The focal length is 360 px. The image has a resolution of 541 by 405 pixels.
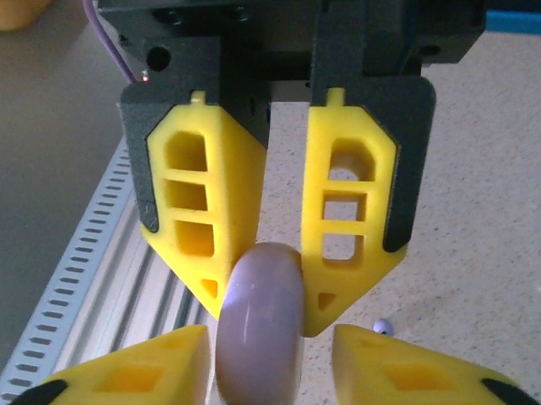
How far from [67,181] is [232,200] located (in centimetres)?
37.5

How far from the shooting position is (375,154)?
0.078 m

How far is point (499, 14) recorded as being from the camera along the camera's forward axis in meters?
0.618

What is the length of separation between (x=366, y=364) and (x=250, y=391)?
27 mm

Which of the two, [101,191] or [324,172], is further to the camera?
[101,191]

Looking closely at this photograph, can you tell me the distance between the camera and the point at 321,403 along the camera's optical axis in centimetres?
27.2

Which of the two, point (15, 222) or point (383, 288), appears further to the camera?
point (15, 222)

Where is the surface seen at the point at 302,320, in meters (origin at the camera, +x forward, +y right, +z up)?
(0.084, 0.008, -0.028)

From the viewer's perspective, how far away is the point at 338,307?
0.091m

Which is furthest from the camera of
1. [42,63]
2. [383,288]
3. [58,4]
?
[58,4]

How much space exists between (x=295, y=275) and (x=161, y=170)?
4.2cm

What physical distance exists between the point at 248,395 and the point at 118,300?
28.0cm

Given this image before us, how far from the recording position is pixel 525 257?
1.132 ft

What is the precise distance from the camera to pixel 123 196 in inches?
15.12

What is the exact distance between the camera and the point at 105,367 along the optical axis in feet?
0.221

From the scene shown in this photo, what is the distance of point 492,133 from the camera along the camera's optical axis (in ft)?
1.443

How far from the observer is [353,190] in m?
0.081

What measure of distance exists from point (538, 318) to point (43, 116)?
59.0 cm

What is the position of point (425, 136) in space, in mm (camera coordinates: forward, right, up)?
(75, 32, 14)

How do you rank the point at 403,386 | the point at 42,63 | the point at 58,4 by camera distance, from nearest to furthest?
the point at 403,386 < the point at 42,63 < the point at 58,4

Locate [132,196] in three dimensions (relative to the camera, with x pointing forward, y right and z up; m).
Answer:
(0.384, -0.150, 0.006)

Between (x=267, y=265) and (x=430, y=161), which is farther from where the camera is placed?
(x=430, y=161)

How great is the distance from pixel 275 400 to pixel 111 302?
28.4cm
